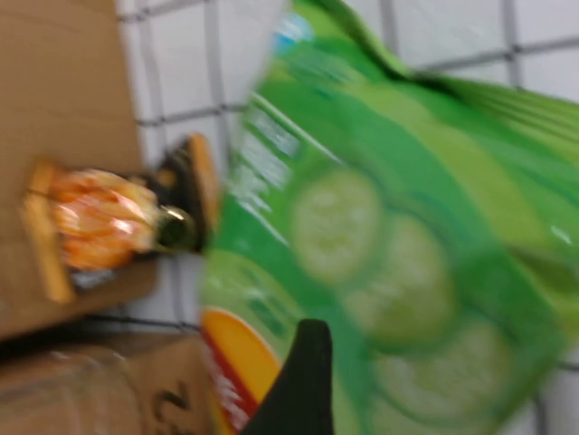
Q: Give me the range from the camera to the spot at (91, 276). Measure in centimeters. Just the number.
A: 23.8
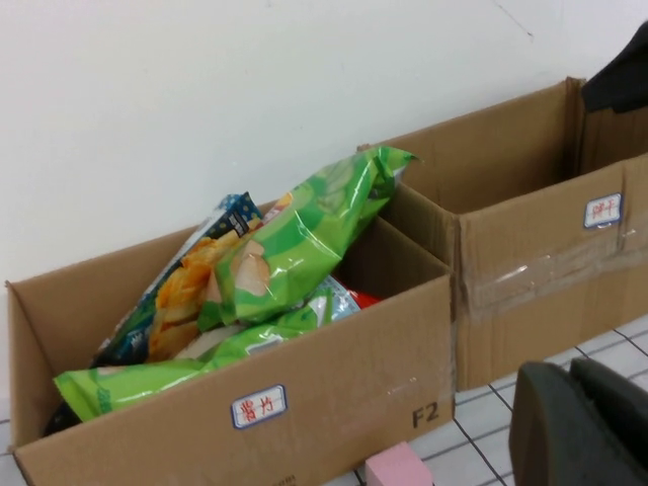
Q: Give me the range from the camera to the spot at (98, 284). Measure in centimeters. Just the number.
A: 55.2
